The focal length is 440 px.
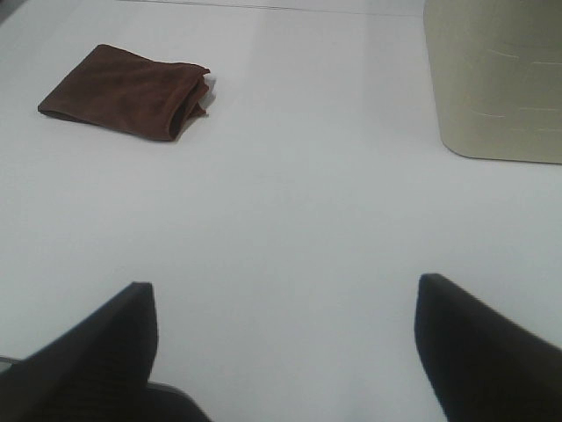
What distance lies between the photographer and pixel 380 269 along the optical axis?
395 millimetres

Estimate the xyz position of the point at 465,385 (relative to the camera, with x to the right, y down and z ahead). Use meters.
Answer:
(0.039, 0.040, 0.094)

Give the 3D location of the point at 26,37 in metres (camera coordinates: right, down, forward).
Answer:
(-0.369, -0.230, 0.644)

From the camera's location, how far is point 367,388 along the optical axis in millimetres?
330

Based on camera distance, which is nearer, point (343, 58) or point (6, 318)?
point (6, 318)

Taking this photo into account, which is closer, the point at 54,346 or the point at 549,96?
the point at 54,346

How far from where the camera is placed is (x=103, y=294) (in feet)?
1.257

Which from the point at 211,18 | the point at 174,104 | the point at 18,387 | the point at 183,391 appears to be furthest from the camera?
the point at 211,18

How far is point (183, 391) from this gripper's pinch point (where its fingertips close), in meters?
0.251

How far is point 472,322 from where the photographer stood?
9.1 centimetres

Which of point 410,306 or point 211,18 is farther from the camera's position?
point 211,18

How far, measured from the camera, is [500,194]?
17.69 inches

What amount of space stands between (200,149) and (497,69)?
30.6 cm

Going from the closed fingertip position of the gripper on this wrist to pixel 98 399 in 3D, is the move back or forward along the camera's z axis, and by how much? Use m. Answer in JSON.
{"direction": "back", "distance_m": 0.034}

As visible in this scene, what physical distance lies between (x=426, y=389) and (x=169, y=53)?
51.9cm

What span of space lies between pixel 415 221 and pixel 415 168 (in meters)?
0.072

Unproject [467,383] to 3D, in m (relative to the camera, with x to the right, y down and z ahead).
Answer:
(0.039, 0.039, 0.093)

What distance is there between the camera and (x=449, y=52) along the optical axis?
1.567 feet

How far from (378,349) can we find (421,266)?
89 millimetres

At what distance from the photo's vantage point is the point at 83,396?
0.080m

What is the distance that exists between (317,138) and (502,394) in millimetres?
438

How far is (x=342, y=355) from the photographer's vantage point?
1.135 ft

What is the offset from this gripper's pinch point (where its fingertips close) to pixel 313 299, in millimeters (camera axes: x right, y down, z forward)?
(28, 57, 256)

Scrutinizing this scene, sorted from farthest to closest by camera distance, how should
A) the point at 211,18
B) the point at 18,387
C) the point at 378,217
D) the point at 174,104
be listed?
1. the point at 211,18
2. the point at 174,104
3. the point at 378,217
4. the point at 18,387

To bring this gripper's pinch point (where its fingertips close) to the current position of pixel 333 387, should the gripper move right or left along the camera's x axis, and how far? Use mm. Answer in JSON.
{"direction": "right", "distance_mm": 39}

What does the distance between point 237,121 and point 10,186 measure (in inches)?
9.91

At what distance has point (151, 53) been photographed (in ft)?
2.023
